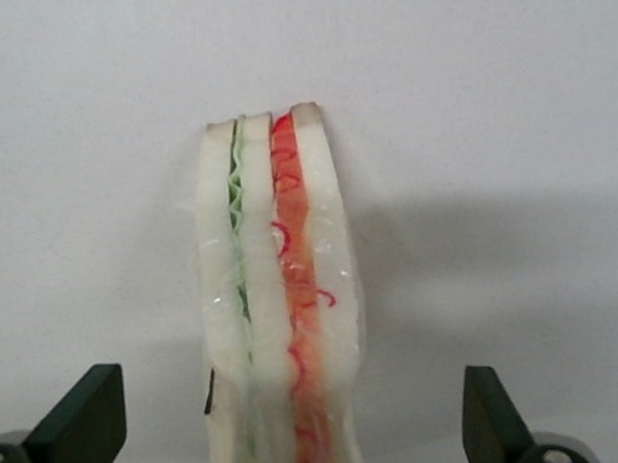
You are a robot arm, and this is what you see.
**Question:** What is the depth value of point column 395, row 426? Answer in a sentence.
**Answer:** The depth of point column 395, row 426 is 25.9 cm.

**Question:** How far back from the lens is point column 225, row 189? Answer in a sentence.
**Answer:** Point column 225, row 189 appears at a camera distance of 19.1 cm.

**Question:** Point column 229, row 350 is how far from the camera? Answer in a sentence.
**Answer:** From where the picture was taken, point column 229, row 350 is about 17.0 cm away.

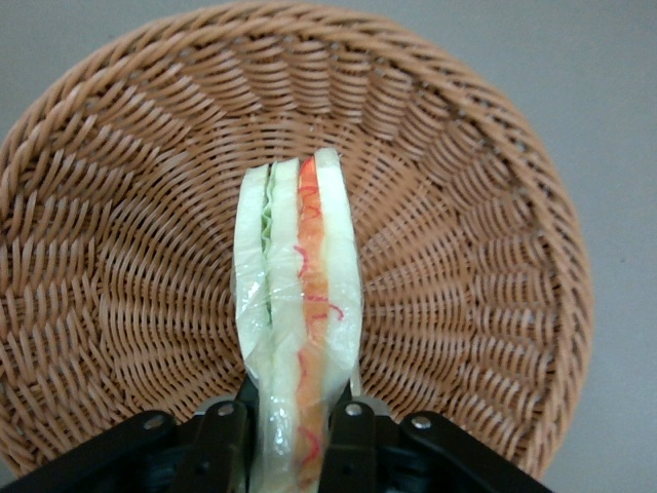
**Question:** What is the depth value of point column 352, row 60? Answer in a sentence.
**Answer:** The depth of point column 352, row 60 is 17.4 cm.

**Question:** How far back from the lens is point column 490, row 231? Answer in a sentence.
**Answer:** Point column 490, row 231 appears at a camera distance of 20.5 cm.

**Question:** Point column 552, row 43 is how far from the camera? Answer in a sentence.
**Answer:** From where the picture was taken, point column 552, row 43 is about 22.1 cm away.

